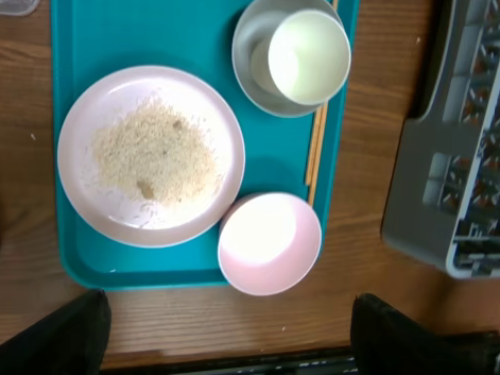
Q: If you covered the half of the photo that doesn't show the part of the tray at (121,30), which half would stay visible, right or left?
A. left
B. right
A: A.
Q: If you stood beside the camera facing the same way as the lens, which side is the tray at (121,30) on, right or left?
A. right
B. left
A: B.
Q: If the small plate at (142,224) must end up exactly halfway across the photo, which way does it travel, left or right?
A. left
B. right
A: B.
